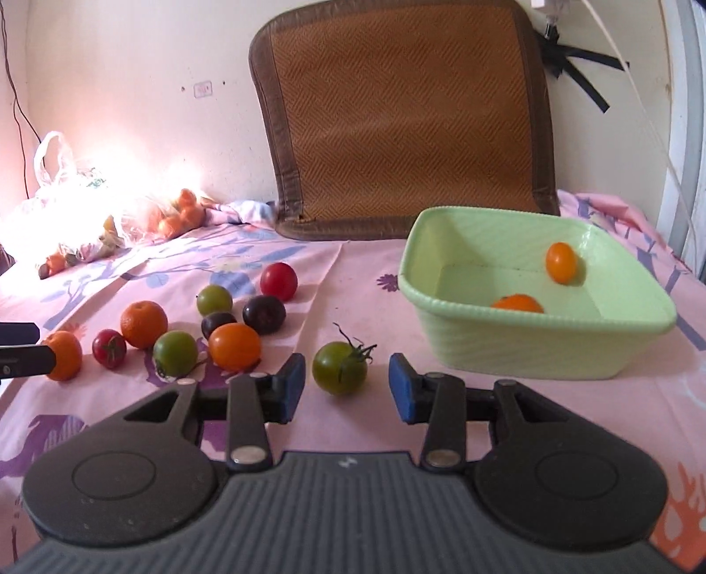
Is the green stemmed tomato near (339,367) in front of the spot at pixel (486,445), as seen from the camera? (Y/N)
N
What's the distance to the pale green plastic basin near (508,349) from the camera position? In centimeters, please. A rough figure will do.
15 centimeters
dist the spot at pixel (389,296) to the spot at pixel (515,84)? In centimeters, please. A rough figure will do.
32 centimeters
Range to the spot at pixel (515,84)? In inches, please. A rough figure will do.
12 inches
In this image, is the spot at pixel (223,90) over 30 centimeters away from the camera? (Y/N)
Y
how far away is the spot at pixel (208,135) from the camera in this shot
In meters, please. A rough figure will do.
0.44 meters
